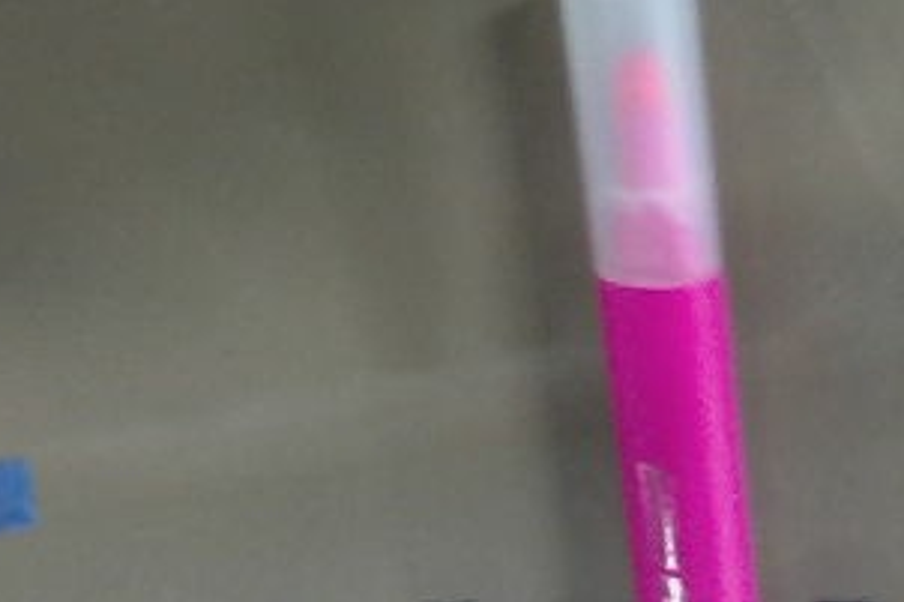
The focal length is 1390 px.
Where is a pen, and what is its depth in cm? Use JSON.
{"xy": [630, 19], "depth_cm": 16.1}
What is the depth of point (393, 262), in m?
0.174
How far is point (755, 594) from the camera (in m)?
0.183
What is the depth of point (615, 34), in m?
0.162
